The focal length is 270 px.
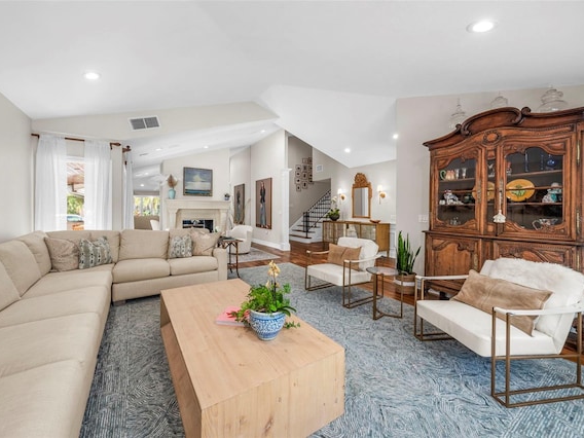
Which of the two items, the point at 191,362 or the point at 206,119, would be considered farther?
the point at 206,119

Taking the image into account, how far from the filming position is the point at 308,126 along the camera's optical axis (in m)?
5.90

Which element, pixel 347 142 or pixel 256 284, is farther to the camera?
pixel 347 142

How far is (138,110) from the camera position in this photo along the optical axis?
4.20 metres

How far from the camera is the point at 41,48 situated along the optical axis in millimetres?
2179

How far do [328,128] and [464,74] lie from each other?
119 inches

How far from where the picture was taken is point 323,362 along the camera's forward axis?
4.86 ft

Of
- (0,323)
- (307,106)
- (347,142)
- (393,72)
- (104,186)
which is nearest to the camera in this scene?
(0,323)

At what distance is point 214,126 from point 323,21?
305 centimetres

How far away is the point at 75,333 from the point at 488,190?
388 centimetres

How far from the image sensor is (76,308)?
1987 millimetres

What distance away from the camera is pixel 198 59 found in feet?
9.52

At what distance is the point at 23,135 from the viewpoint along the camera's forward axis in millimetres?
3351

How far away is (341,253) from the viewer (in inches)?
149

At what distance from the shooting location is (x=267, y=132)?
24.7 feet

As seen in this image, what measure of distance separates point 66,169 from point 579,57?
6.04m

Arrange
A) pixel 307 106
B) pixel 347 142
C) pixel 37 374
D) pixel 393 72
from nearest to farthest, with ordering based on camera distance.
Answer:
pixel 37 374 → pixel 393 72 → pixel 307 106 → pixel 347 142

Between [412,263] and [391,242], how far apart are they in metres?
3.22

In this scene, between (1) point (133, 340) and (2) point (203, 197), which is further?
(2) point (203, 197)

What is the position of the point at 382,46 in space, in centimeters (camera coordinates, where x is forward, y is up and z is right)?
(252, 160, 84)

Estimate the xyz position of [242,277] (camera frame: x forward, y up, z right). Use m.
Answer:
(4.73, -1.03, -0.89)

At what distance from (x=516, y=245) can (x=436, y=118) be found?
1923 mm

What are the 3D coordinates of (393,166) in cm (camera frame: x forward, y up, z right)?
(688, 134, 254)
